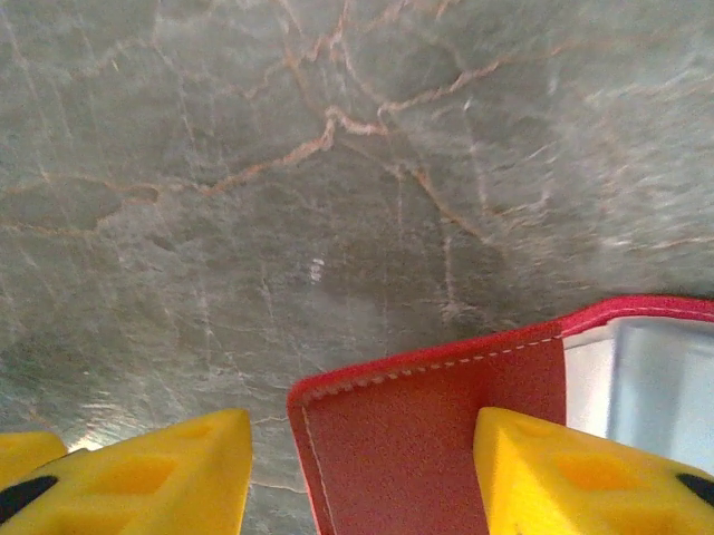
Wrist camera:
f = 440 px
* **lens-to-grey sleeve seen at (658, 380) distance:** 0.10 metres
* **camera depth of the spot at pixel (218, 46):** 0.10 metres
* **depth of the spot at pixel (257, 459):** 0.15 metres
